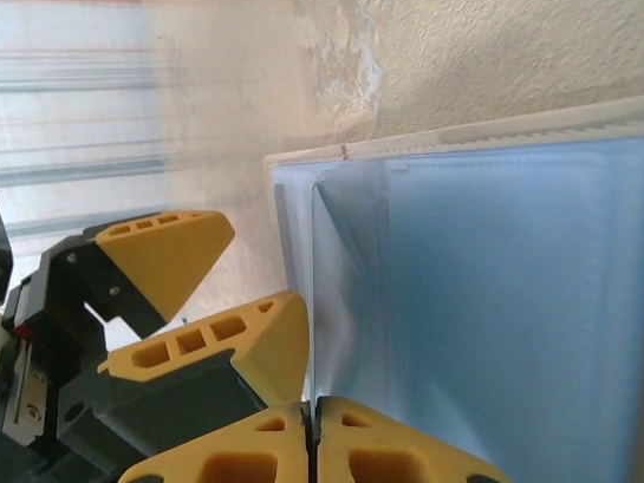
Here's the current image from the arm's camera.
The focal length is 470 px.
Q: What's the camera depth reading for the spot at [247, 265]?
a. 53.4 inches
b. 18.4 inches
c. 10.8 inches
d. 31.4 inches
A: c
Q: Could you check if the spot at [182, 24] is closer to the camera than 6 inches?
a. No
b. Yes
A: a
Q: distance from camera to the spot at [398, 340]?
a. 2.3 inches
b. 4.8 inches
c. 1.1 inches
A: b
Q: Could you check which is nearer to the camera, the spot at [12, 363] or the spot at [544, 370]?
a. the spot at [12, 363]
b. the spot at [544, 370]
A: b
Q: how far away is the spot at [182, 24] from the spot at [247, 265]
a. 3.3 inches
b. 5.0 inches
c. 2.1 inches
d. 7.7 inches
A: d
Q: Which one's further back, the spot at [550, 478] or the spot at [397, 383]?
a. the spot at [550, 478]
b. the spot at [397, 383]
A: b
Q: For the log: distance between the spot at [550, 478] and the spot at [398, 340]?
a. 1.9 inches
b. 1.0 inches
A: a
Q: Estimate the real-world distance between the spot at [397, 383] and the spot at [12, 363].
a. 5.3 inches
b. 7.6 inches
c. 3.6 inches
A: a
